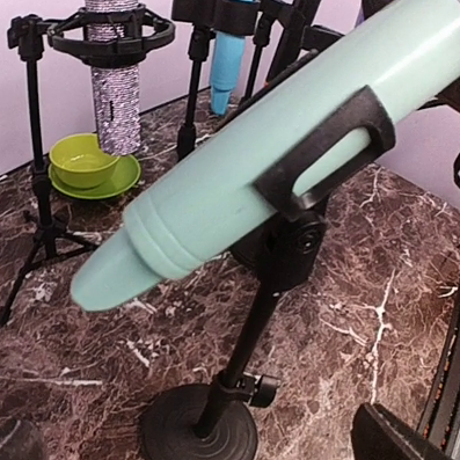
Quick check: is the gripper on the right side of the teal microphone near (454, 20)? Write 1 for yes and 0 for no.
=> 0
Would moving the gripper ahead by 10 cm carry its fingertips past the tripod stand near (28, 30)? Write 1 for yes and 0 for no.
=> 0
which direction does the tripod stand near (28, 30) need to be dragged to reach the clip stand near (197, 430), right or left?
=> right
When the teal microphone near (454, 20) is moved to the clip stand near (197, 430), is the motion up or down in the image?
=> down
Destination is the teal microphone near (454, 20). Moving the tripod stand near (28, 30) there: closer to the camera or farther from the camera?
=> closer
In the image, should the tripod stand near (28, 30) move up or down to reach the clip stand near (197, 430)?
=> down
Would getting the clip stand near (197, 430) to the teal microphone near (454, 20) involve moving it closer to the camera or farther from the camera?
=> closer
